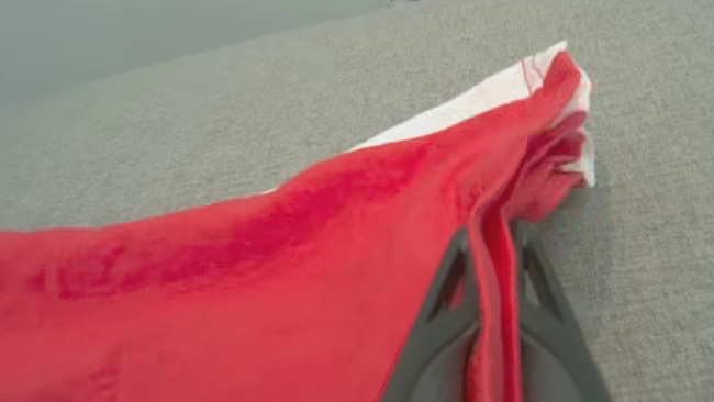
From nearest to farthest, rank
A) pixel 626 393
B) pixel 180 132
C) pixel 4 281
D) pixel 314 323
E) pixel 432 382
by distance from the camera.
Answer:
pixel 432 382
pixel 626 393
pixel 314 323
pixel 4 281
pixel 180 132

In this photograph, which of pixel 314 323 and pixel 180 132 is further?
pixel 180 132

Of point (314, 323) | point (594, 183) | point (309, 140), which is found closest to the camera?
point (314, 323)

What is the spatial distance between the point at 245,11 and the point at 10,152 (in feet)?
1.215

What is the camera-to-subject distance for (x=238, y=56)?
345 millimetres

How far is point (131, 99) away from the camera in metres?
0.340

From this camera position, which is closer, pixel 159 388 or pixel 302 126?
pixel 159 388

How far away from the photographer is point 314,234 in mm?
165

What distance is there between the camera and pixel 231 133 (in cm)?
26.6

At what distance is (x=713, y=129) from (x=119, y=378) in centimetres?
19.4

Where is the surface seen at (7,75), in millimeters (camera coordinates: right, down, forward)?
(-424, -156, 753)

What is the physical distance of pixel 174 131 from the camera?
0.947 ft

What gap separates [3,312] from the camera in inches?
7.45

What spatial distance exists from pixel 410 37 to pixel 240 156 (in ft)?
0.348

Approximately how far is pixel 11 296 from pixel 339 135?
0.401 feet

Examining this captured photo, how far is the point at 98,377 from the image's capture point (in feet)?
0.517

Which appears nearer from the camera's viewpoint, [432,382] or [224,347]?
[432,382]

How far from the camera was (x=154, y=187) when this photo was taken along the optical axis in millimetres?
257

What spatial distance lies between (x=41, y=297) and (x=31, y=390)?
0.035 meters

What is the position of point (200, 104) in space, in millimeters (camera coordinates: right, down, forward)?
(-79, -50, 303)

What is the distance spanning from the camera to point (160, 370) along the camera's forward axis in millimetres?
152

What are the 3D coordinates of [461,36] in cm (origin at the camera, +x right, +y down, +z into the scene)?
(5.2, -8.1, 26.2)

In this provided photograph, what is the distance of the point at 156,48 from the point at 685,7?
62.1 cm
